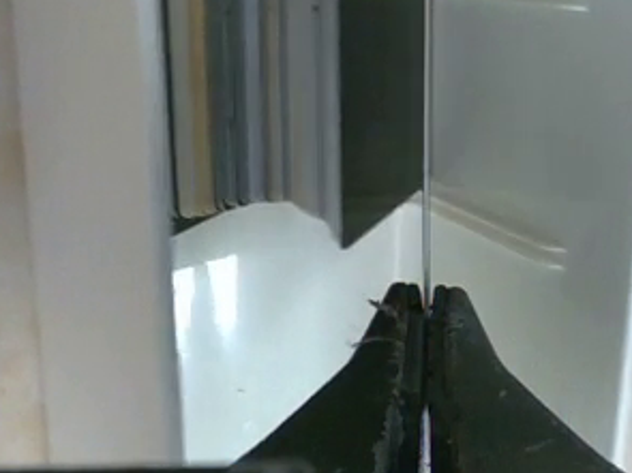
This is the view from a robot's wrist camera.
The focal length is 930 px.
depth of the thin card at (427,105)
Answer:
approximately 222 millimetres
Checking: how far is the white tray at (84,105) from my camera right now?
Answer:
approximately 150 millimetres
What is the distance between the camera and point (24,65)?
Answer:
approximately 175 millimetres
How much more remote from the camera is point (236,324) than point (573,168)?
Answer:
approximately 45 millimetres
